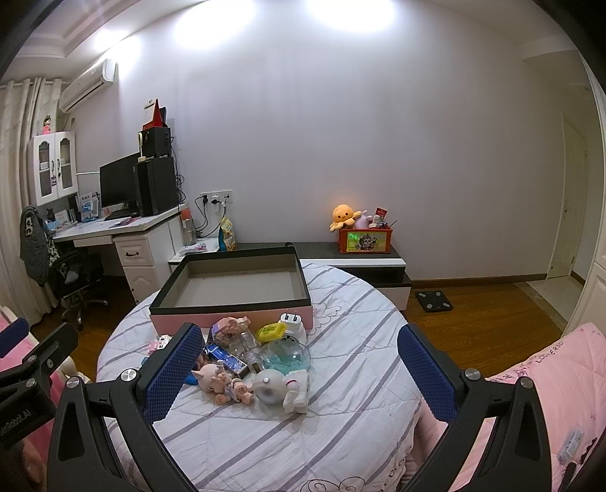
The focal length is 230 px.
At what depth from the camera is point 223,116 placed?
1.31 metres

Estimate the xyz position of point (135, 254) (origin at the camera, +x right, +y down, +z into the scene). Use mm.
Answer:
(-973, -34, 1151)

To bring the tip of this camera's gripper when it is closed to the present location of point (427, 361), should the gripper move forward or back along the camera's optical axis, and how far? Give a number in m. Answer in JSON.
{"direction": "back", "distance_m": 0.055}

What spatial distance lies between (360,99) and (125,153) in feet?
6.08

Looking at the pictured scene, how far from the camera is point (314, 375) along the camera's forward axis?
287 mm

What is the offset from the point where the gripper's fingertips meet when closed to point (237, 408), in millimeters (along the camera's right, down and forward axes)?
(-75, 145, 106)

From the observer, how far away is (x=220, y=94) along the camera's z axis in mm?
1242

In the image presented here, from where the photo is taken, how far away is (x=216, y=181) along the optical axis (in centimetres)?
149.4

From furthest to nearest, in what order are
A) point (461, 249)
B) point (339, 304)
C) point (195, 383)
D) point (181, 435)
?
point (461, 249)
point (339, 304)
point (195, 383)
point (181, 435)

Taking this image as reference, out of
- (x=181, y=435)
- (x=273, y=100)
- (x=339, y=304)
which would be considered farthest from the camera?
(x=273, y=100)

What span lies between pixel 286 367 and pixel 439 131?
1753mm

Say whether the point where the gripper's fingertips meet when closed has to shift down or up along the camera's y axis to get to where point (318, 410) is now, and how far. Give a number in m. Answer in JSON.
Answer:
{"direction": "down", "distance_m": 0.141}

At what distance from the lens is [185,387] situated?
0.840 feet

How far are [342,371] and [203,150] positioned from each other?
1610 millimetres

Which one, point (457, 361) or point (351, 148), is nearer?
point (457, 361)

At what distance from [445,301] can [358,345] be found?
5.201 ft

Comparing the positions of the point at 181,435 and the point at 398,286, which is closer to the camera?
the point at 181,435

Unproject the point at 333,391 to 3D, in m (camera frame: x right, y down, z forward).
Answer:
(0.045, 0.165, 0.259)

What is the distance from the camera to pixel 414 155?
1344 millimetres

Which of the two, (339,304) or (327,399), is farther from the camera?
(339,304)

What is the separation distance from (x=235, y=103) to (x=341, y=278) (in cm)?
142.3

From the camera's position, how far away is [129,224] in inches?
43.91

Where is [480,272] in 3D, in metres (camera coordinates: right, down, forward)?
(1.646, 0.113, 1.644)

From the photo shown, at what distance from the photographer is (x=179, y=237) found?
4.852 feet

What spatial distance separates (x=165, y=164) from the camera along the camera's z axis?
4.186 feet

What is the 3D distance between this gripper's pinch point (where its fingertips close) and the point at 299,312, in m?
0.24

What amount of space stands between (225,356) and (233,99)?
158.1 centimetres
